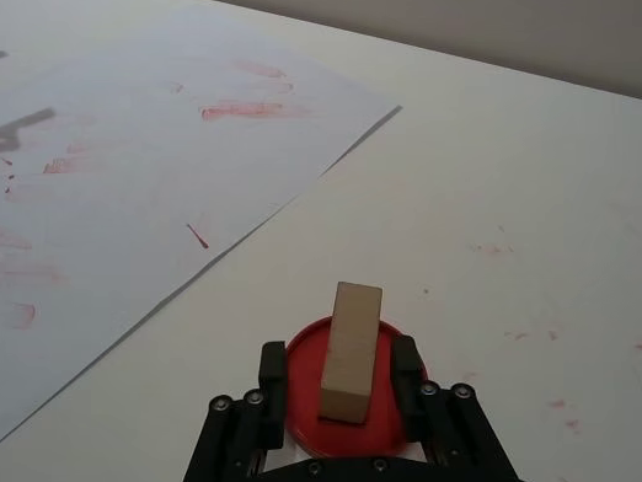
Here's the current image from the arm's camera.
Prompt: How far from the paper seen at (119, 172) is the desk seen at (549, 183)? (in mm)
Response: The distance is about 260 mm.

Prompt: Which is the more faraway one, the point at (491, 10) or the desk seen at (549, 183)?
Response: The point at (491, 10) is further.

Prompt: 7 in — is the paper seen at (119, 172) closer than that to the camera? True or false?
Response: false

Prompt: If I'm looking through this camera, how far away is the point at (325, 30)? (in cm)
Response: The camera is 39.0 cm from the point at (325, 30).

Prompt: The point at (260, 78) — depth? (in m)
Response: The point at (260, 78) sits about 0.349 m away.

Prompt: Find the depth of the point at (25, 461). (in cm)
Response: Depth: 18.6 cm.

